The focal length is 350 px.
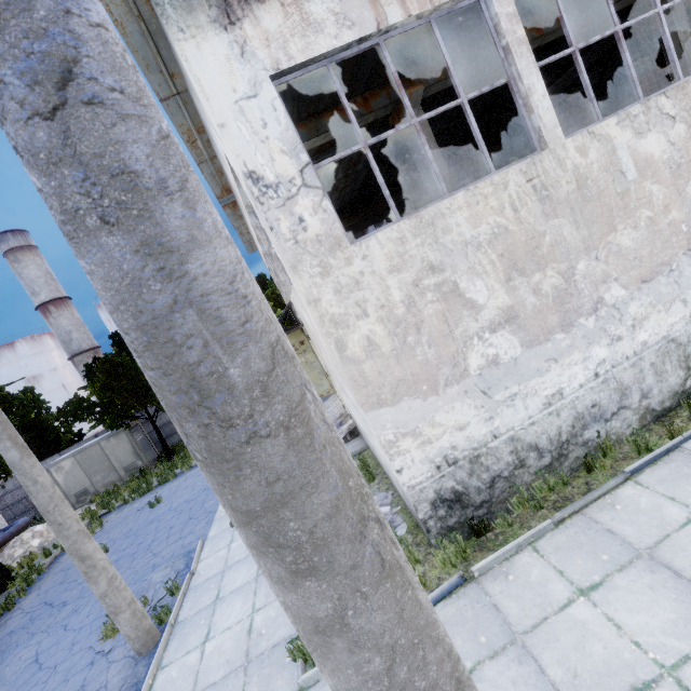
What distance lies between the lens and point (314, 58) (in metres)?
5.09

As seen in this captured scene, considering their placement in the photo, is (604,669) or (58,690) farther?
(58,690)

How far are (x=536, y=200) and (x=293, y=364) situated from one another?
6.37 meters

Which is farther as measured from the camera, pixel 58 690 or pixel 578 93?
pixel 578 93

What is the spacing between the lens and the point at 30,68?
0.72m

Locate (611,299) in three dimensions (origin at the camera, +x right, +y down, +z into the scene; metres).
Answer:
(4.74, -0.82, 6.15)

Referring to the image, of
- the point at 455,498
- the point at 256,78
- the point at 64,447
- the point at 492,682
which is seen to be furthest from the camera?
the point at 64,447

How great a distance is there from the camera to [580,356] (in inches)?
241

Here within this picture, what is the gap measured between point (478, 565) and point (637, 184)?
6.98m

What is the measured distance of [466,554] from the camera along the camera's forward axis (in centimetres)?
579

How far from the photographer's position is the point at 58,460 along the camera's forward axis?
2238 centimetres

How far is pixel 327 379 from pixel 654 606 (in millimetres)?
15326

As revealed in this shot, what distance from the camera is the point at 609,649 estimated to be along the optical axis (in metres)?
3.82

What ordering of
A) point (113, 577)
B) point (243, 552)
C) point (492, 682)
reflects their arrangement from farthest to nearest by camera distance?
point (243, 552)
point (113, 577)
point (492, 682)

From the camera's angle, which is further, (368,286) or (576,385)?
(576,385)

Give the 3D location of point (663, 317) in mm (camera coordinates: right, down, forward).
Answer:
(5853, -507, 6359)

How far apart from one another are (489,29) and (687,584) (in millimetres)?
8242

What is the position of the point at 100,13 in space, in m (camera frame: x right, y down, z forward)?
(-0.59, -0.80, 0.83)

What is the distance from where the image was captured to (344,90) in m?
10.2

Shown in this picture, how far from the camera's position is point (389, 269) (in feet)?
17.9

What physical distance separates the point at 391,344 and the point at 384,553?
4.65m

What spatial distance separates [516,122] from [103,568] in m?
32.0

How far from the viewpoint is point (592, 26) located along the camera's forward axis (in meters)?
14.9
